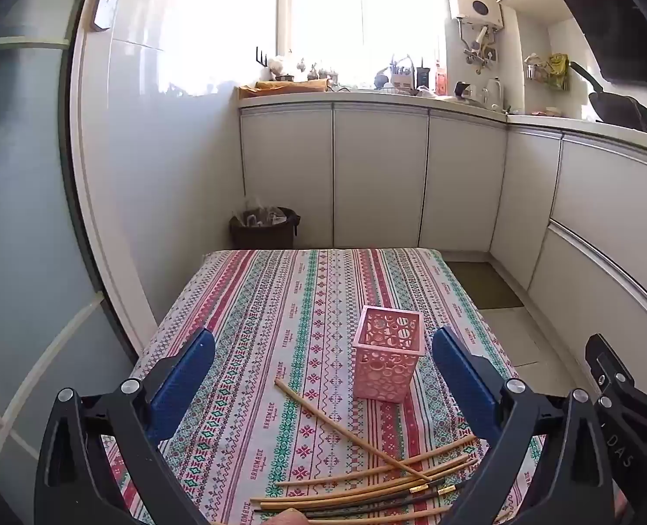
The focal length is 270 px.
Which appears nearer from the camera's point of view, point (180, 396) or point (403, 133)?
point (180, 396)

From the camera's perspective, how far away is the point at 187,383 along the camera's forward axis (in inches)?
3.06

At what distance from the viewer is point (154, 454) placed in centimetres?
3.9

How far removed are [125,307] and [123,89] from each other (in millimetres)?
447

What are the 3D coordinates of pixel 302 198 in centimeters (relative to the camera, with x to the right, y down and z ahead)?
(-9.2, -27.8, 115.1)

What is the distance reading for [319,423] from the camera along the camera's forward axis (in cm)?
28.5

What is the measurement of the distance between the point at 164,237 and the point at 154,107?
0.336 meters

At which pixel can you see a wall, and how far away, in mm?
(151, 168), 519 mm

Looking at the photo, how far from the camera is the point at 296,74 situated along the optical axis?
1.361 metres

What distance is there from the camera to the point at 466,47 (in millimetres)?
1089

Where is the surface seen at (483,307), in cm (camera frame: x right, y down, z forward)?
(64.8, 18.4, 94.3)

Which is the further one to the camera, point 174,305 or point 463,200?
point 463,200

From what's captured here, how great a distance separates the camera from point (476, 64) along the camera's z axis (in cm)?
114.5

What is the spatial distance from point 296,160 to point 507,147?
971 millimetres

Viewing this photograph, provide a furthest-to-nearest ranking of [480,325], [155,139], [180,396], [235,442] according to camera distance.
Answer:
[155,139], [480,325], [235,442], [180,396]

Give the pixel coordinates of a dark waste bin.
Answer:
(264, 229)

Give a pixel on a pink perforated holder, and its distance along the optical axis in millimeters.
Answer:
(388, 355), 270 millimeters

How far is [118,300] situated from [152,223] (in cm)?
29.9

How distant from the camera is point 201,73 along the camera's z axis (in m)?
0.637

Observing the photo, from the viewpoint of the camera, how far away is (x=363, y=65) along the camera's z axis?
137.4cm

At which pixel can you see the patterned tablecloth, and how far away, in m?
(282, 303), 0.499 m
